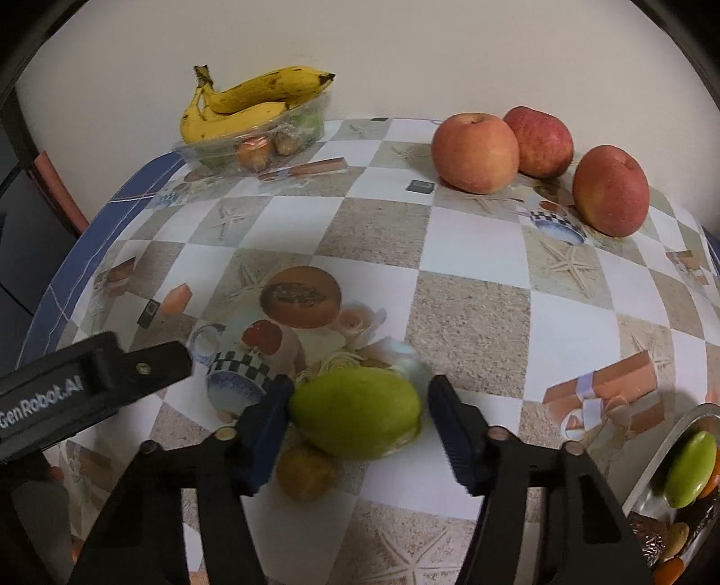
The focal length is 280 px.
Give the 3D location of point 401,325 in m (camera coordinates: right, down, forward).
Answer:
(0.022, 0.008, 0.143)

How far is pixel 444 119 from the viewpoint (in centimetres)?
27.4

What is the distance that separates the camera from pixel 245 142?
233 mm

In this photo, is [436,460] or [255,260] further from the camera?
[255,260]

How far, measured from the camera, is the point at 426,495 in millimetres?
100

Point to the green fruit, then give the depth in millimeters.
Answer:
(356, 416), 92 millimeters

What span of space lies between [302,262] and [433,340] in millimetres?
95

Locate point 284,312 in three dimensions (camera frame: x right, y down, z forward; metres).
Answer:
(-0.043, 0.002, 0.158)

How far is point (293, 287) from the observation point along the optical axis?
16.5cm

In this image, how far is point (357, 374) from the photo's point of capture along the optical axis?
10.2cm

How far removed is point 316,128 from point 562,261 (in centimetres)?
28.5

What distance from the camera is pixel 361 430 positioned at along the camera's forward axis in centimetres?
9.1

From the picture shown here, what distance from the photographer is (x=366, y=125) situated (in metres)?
0.289

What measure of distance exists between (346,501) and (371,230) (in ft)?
0.519

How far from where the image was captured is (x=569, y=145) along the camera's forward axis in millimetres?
162

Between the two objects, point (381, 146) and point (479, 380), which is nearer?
point (479, 380)

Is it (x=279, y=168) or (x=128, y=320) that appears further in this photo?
(x=279, y=168)

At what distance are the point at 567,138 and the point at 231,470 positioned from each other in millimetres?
318
